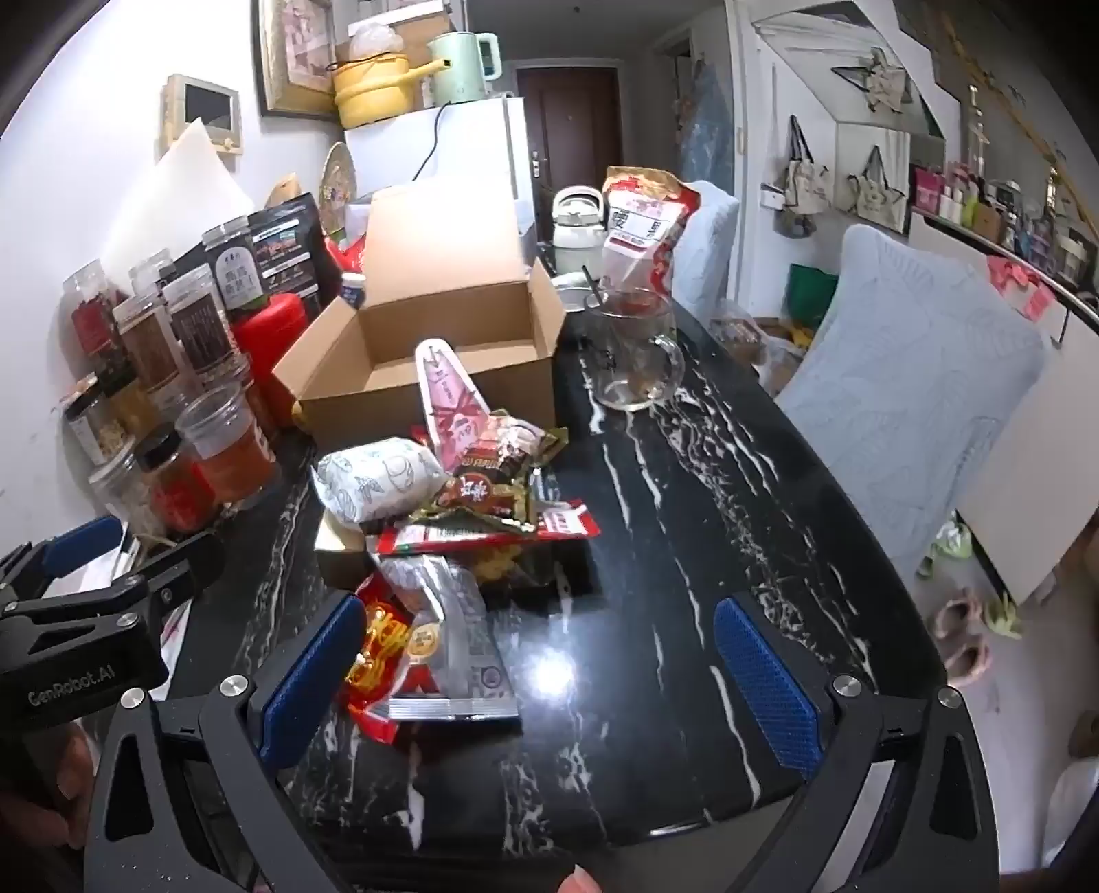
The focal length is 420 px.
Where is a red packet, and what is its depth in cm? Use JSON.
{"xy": [455, 411], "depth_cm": 32.1}
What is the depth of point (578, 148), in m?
3.054
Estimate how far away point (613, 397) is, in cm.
42.2
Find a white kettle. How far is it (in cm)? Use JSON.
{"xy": [578, 206], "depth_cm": 67.8}
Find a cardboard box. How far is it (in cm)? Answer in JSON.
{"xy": [444, 268], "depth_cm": 52.0}
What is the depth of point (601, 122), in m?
2.872
